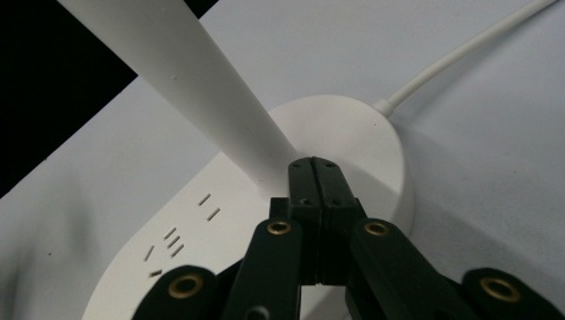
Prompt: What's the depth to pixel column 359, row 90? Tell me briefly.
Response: Around 181 mm.

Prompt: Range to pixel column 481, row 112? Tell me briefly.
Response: Pixel column 481, row 112 sits about 136 mm away.

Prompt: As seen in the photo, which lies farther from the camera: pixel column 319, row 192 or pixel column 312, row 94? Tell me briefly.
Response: It's pixel column 312, row 94.

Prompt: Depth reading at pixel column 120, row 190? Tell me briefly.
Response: 250 mm or so.

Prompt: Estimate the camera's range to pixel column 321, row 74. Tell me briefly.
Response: Around 207 mm.

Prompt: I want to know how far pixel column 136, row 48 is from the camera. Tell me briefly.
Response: 70 mm, roughly.

